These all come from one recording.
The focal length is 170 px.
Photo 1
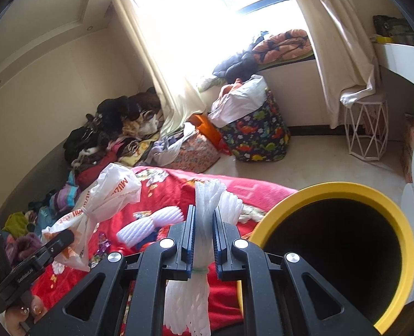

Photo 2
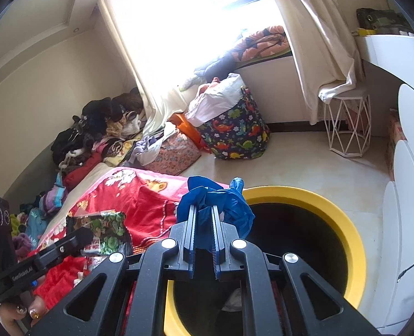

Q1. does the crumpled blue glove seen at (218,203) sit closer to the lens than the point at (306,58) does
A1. Yes

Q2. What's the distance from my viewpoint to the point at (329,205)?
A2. 18 cm

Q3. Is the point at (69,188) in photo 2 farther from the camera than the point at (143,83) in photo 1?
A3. No

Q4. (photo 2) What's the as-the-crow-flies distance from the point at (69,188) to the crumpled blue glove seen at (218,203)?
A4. 174 cm

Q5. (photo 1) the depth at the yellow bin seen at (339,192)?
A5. 21 cm

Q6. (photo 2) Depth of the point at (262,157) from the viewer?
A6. 125 cm

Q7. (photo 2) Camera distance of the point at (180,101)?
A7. 171 cm

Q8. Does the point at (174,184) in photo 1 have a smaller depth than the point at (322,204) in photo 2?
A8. No

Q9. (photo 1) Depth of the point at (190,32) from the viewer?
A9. 168 cm

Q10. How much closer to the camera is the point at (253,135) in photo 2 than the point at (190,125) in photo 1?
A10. 42 cm

